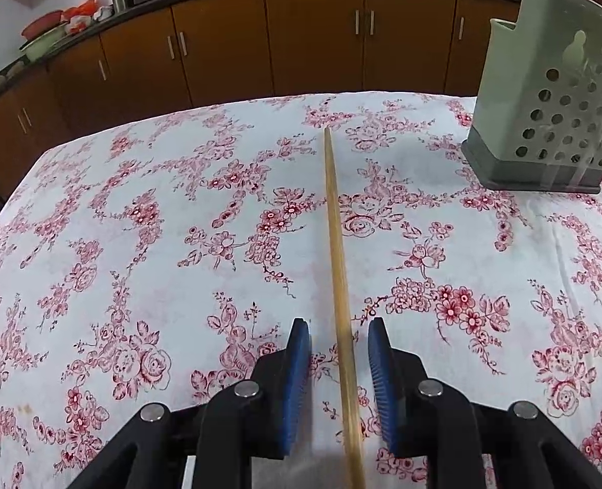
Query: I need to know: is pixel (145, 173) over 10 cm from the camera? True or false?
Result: True
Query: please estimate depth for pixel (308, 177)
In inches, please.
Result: 7.9 in
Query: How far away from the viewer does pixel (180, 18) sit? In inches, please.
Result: 38.2 in
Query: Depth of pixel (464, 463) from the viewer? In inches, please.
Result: 1.8 in
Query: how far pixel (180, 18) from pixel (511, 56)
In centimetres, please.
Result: 132.8 cm
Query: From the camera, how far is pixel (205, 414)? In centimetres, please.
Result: 6.9 cm
